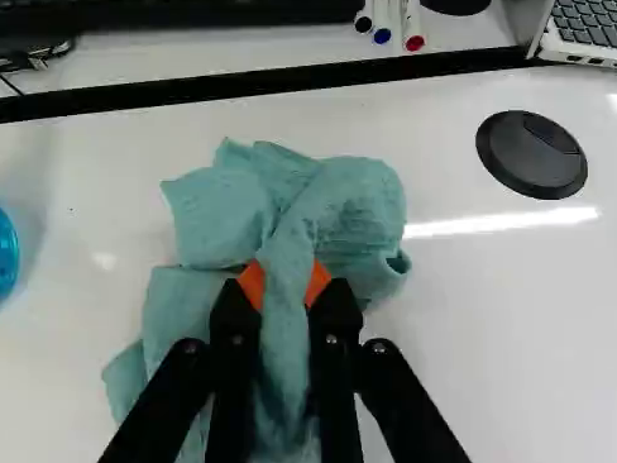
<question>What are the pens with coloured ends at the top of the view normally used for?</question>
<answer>They are normally used for writing or drawing.</answer>
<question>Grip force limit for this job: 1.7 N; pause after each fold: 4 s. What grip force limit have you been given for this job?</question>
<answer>1.7 N</answer>
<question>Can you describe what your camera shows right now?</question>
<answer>My black gripper with orange tips is over a crumpled teal cloth on a glossy white surface. Behind it are a dark strip, some markers and part of a keyboard, with a round black cap to the right and something blue at the left edge.</answer>
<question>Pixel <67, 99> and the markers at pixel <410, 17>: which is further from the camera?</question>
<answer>the markers at pixel <410, 17></answer>
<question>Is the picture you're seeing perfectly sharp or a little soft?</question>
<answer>A little soft</answer>
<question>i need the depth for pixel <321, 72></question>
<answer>28.9 cm</answer>
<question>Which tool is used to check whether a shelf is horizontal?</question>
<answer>A spirit level</answer>
